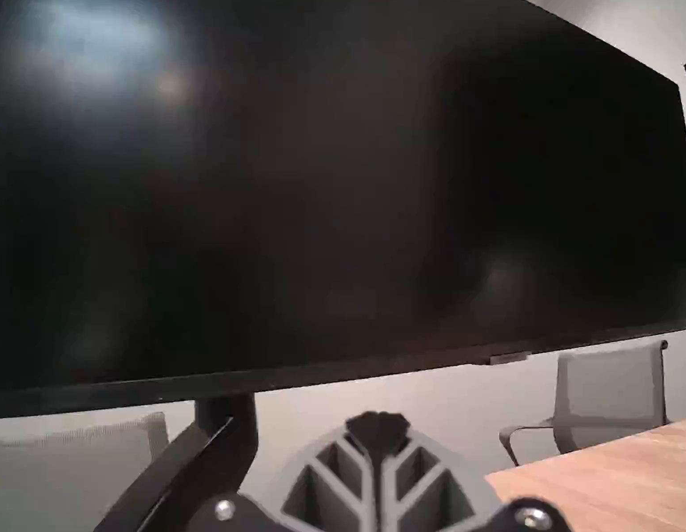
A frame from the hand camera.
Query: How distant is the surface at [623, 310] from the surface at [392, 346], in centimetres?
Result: 28.7cm
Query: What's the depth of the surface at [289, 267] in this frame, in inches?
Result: 11.0in
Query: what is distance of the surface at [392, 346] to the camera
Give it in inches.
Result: 11.9in
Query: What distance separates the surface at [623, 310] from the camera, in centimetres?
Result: 42.0cm
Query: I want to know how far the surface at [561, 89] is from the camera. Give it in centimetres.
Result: 42.2cm
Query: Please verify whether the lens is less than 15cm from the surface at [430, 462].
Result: Yes
